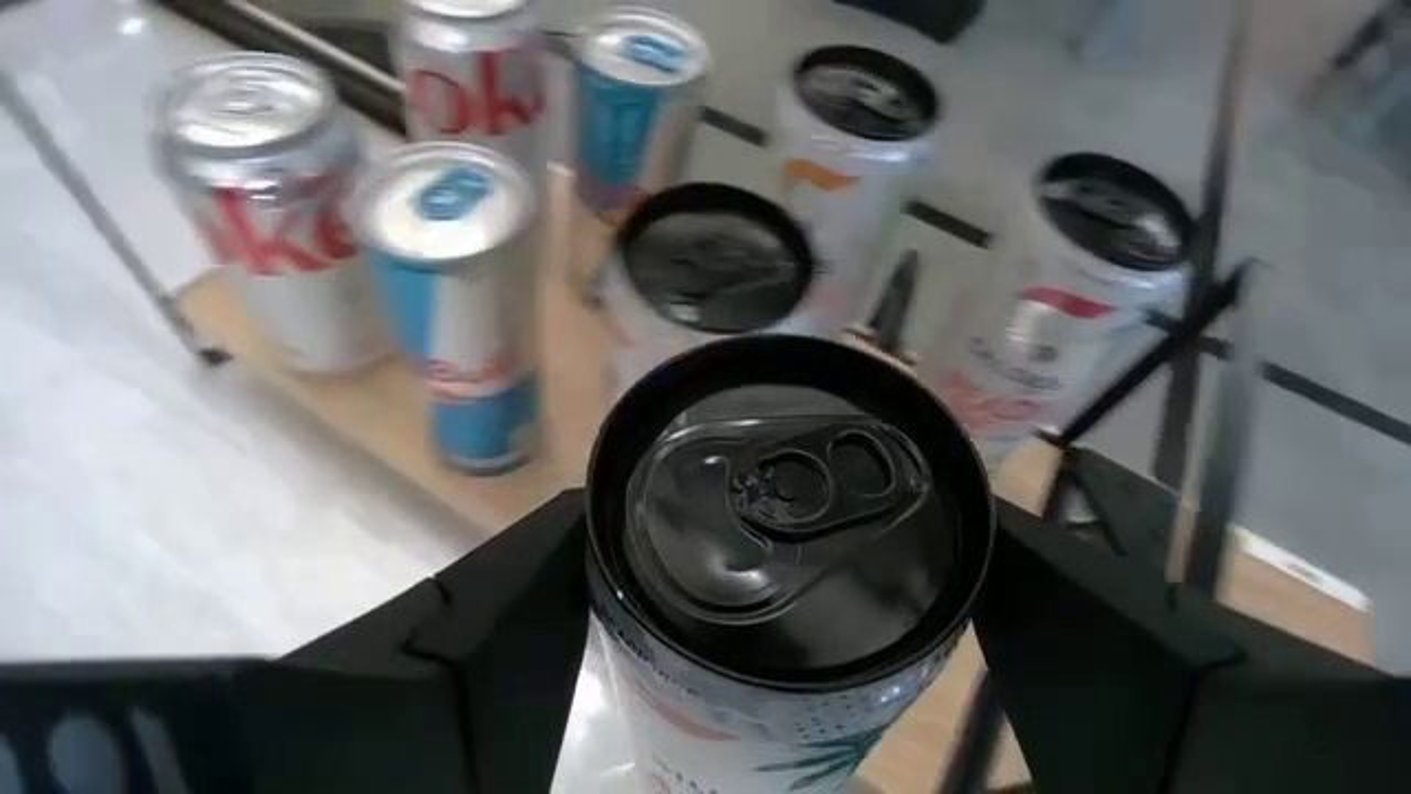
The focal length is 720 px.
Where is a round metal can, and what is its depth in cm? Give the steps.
Location: (860, 102)
Edges: (775, 151), (899, 213)
Apparent size = √((899 - 775)² + (213 - 151)²) = 139 px
Real size ≈ 5.0 cm
Distance = focal length × real size / apparent size = 720 × 5.0 / 139 = 25.9 cm
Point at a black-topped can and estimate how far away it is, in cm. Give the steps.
Location: (790, 510)
Edges: (589, 564), (986, 564)
Apparent size = 986 - 589 = 397 px
Real size ≈ 5.1 cm
Distance = focal length × real size / apparent size = 720 × 5.1 / 397 = 9.2 cm
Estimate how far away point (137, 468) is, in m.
0.344
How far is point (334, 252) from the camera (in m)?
0.275
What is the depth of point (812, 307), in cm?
19.6
